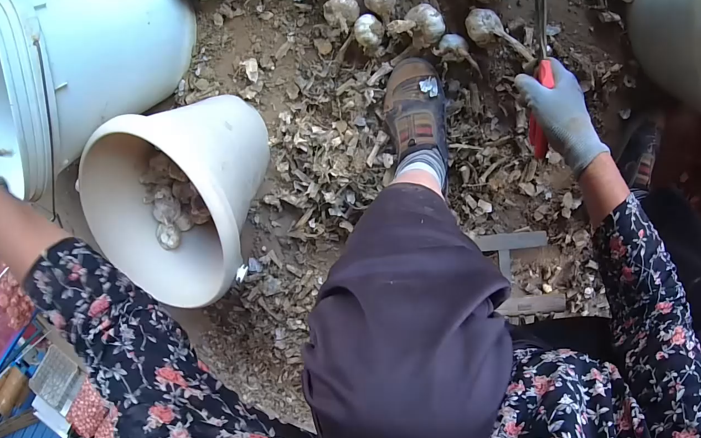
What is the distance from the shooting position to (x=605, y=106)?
0.408 meters

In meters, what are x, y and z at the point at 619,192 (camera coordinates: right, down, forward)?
(0.264, -0.033, 0.259)

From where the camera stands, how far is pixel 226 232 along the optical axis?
393 millimetres

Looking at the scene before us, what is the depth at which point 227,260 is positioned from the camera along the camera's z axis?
42.1cm

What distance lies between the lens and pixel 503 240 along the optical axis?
576mm

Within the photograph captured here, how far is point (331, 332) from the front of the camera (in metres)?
0.173

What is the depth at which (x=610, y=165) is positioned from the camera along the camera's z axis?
0.870 feet

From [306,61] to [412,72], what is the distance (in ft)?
0.536

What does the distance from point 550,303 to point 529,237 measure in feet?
0.549

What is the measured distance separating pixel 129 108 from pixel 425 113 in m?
0.476

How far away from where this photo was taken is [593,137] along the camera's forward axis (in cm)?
27.4

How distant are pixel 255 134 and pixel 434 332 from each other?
489 millimetres

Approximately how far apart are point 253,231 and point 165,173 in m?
0.257

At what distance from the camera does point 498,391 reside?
0.148m

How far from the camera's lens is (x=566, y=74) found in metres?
0.292

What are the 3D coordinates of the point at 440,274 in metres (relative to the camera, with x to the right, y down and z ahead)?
(0.049, 0.030, 0.181)

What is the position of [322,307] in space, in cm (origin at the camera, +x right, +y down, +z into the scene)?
(-1.7, 5.3, 20.0)
